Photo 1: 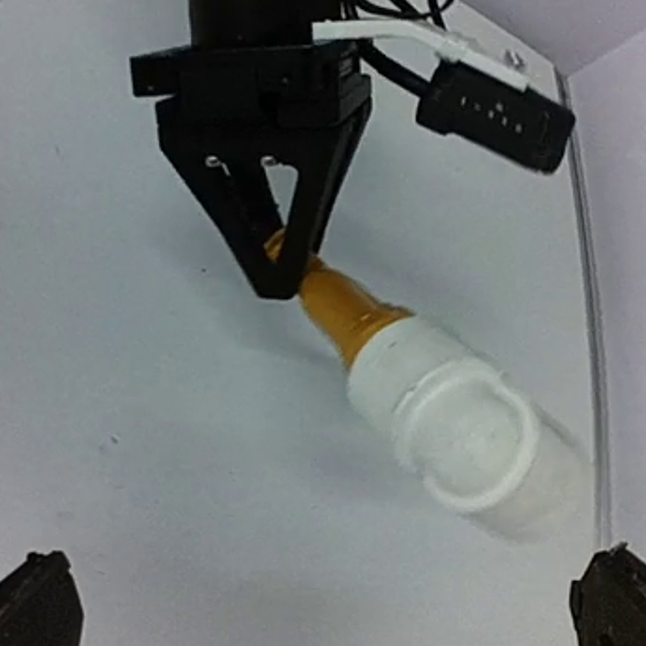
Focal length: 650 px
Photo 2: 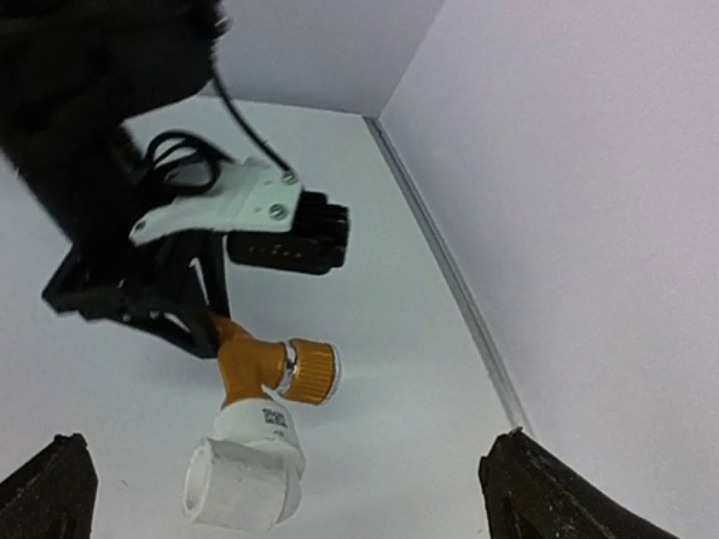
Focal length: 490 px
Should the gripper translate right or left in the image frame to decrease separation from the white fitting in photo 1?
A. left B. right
B.
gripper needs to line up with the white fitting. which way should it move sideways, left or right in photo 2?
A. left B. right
A.
